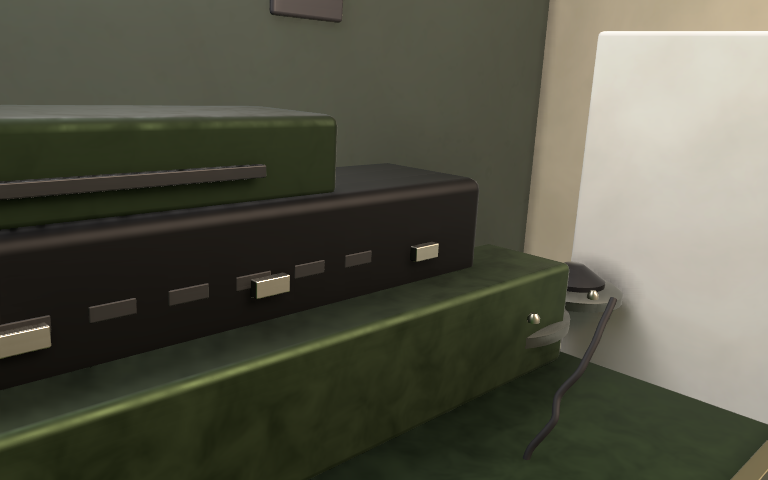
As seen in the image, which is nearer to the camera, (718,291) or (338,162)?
(718,291)

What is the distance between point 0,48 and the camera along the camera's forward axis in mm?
1196

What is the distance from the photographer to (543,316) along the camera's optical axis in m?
1.146

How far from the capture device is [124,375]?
67.3 centimetres

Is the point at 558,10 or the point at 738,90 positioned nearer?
the point at 738,90

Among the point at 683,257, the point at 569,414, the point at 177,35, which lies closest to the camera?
the point at 569,414

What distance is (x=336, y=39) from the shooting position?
1.724 m

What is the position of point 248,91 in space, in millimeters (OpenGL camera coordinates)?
(-310, 339, -1571)

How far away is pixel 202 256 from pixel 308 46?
1.033 meters

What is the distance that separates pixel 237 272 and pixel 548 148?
183.8cm

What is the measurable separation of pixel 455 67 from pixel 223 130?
1.422 metres

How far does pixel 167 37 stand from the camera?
140.8 cm

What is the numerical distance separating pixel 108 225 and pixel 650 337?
1.108 metres

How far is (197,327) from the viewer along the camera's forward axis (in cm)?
76.9

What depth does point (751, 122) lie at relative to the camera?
1.216 m

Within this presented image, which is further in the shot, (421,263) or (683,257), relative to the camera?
(683,257)

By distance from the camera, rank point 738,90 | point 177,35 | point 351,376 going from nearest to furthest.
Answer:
point 351,376 < point 738,90 < point 177,35

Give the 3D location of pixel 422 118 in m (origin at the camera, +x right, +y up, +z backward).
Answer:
(0.113, 0.356, -2.013)

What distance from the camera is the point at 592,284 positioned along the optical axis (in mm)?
1355

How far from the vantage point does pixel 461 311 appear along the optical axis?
0.973 metres

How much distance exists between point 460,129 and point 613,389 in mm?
1194

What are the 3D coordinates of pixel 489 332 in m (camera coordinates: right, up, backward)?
(0.159, -0.139, -1.037)

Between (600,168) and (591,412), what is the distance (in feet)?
1.908
